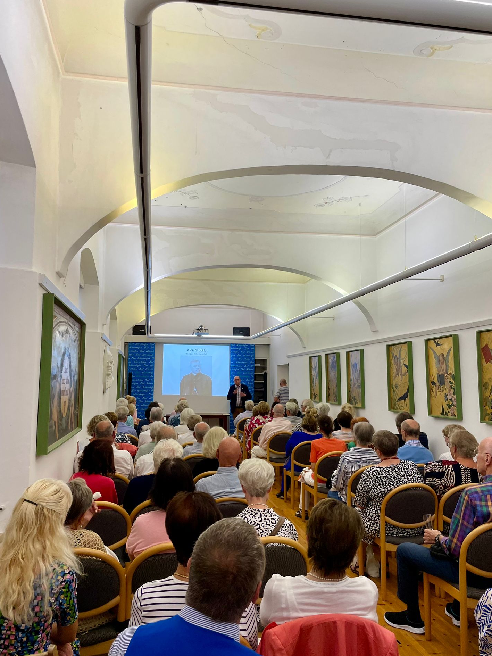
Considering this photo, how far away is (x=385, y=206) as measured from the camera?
24.8 feet

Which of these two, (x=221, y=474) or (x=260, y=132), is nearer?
(x=221, y=474)

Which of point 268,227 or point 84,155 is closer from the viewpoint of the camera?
point 84,155

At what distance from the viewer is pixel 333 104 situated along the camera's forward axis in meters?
4.48

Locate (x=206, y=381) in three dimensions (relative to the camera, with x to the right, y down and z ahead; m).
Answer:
(-1.33, 1.79, 17.23)

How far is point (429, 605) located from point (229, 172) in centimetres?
345

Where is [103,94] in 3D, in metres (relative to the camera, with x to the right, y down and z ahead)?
(-1.12, -1.84, 4.11)

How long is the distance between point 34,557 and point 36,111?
8.84 ft

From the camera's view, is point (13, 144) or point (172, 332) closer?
point (13, 144)

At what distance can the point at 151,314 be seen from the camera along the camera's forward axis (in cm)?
1170

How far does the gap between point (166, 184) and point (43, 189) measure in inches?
41.4

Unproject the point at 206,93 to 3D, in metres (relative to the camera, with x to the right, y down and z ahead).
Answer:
(-0.33, -1.94, 4.30)

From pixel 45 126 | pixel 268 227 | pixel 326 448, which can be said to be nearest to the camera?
pixel 45 126

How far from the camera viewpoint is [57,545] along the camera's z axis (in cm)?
182

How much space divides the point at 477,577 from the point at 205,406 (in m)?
14.5

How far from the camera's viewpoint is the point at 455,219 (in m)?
6.40

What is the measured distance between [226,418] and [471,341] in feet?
35.7

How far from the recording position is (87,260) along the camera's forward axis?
6388 millimetres

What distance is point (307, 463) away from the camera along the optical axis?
645 centimetres

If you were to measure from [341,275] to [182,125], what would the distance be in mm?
4926

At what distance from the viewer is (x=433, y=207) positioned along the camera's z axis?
6.92m

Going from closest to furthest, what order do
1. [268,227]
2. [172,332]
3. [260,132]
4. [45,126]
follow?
[45,126] < [260,132] < [268,227] < [172,332]

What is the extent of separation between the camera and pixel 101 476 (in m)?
3.61
